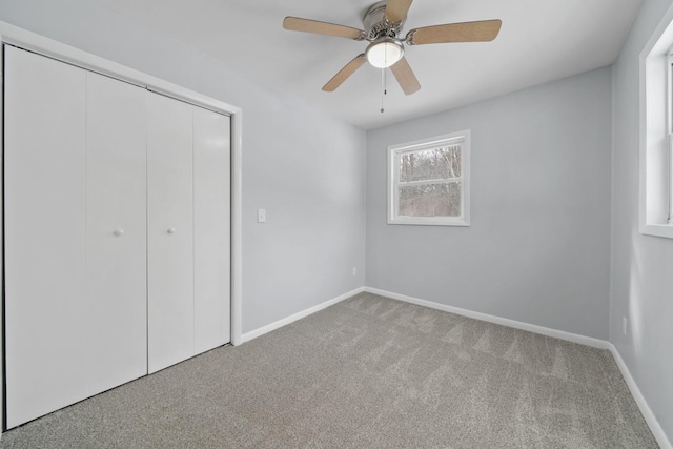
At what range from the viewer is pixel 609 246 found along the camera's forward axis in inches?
84.0

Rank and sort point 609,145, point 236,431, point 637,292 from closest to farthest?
point 236,431 < point 637,292 < point 609,145

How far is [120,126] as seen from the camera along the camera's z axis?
1.62 metres

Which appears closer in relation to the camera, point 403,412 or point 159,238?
point 403,412

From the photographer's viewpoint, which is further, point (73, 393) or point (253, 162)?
point (253, 162)

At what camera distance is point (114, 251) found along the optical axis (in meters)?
1.62

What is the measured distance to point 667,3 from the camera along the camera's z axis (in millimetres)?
1225

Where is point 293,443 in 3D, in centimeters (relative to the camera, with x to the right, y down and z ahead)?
(-21, 108, 126)

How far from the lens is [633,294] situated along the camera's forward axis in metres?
1.69

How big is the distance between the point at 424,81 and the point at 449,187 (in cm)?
127

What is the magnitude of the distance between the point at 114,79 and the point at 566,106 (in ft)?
11.6

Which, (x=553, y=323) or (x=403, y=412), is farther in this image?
(x=553, y=323)

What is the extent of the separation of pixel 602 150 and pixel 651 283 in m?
1.28

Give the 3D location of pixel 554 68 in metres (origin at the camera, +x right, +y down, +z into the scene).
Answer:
(1.84, -1.31, 2.15)

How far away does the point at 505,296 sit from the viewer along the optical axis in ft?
8.61

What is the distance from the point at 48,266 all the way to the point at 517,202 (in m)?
3.61

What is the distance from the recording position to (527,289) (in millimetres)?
2500

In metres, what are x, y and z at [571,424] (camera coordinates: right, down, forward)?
(1.27, 1.08, 1.38)

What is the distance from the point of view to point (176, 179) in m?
1.88

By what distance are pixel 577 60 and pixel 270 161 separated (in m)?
2.69

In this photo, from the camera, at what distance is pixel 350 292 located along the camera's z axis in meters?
3.55

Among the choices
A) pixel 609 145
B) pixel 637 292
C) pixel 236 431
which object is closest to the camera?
pixel 236 431

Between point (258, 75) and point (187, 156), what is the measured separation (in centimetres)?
99
